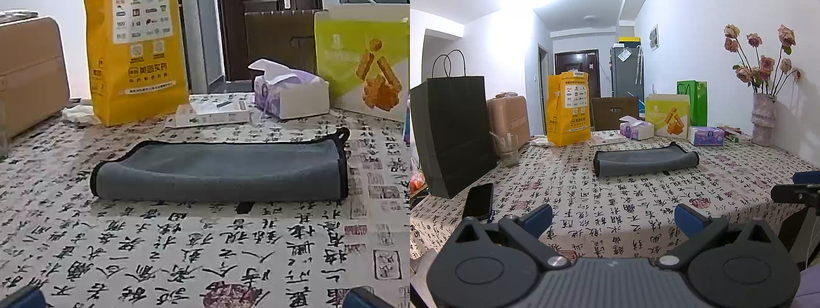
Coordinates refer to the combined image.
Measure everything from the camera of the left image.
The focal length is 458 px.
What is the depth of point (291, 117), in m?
0.79
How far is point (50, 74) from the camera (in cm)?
97.8
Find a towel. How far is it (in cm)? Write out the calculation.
Position in the image: (222, 178)
Edge pixels: (90, 179), (346, 164)
Span in pixels = √((346 - 90)² + (179 - 164)²) = 256 px
True span ≈ 29.2 cm
Depth = focal length · true span / span in pixels = 458 · 29.2 / 256 = 52.2 cm
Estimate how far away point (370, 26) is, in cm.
69.7
